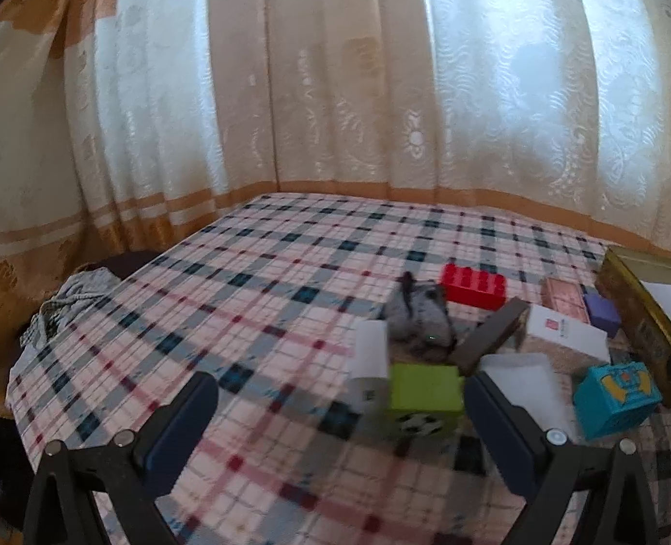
**Question:** At what distance from the camera does the spot at pixel (219, 475) appear? Use cm. Roughly is fine. Say it as you would aloud.
**Answer:** Thirteen centimetres.

**Question:** The green block located at (424, 397) is how far from the camera? Use cm. Roughly is fine. Say it as you would aloud.
**Answer:** Fourteen centimetres.

**Question:** In this picture, how far from the camera is the spot at pixel (268, 540)? Use cm. Roughly is fine. Say it as you would aloud.
**Answer:** Ten centimetres.

**Question:** Is the spot at pixel (567, 183) nearer to the camera than the spot at pixel (113, 161), or the other way round?
**Answer:** The spot at pixel (567, 183).

